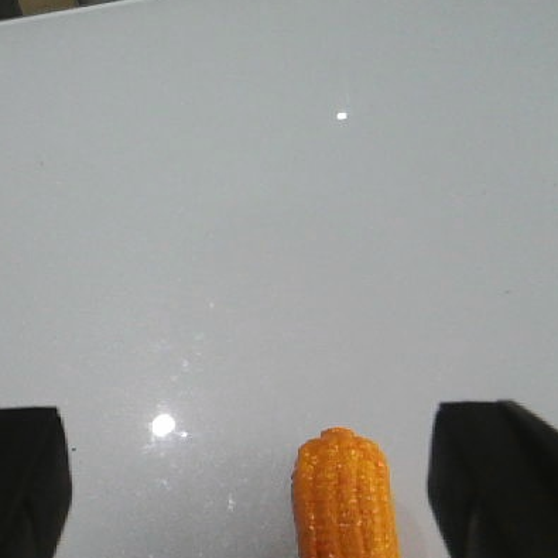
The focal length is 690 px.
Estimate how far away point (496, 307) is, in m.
0.419
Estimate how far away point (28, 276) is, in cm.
50.4
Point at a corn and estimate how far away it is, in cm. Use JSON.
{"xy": [342, 503], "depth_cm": 31.0}
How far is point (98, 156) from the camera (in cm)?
58.5
